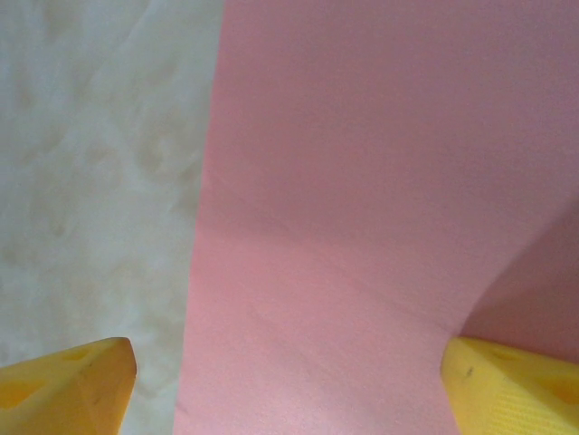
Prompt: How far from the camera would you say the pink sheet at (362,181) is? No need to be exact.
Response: Roughly 10 centimetres.

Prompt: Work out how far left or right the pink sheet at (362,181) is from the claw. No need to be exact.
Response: Approximately 2 centimetres right.

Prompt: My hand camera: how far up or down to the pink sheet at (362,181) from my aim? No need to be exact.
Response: Around 4 centimetres up, I think.

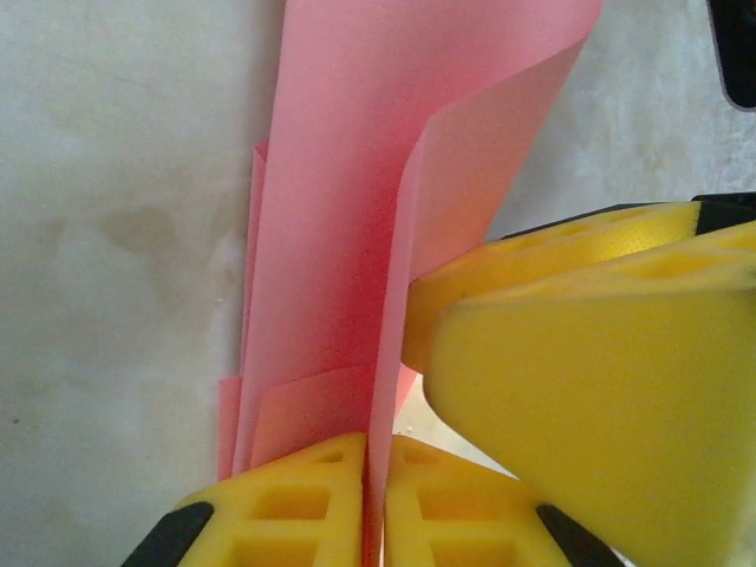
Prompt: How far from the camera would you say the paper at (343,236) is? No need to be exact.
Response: Roughly 9 centimetres.

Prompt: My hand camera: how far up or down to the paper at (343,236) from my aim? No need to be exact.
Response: Around 4 centimetres up, I think.

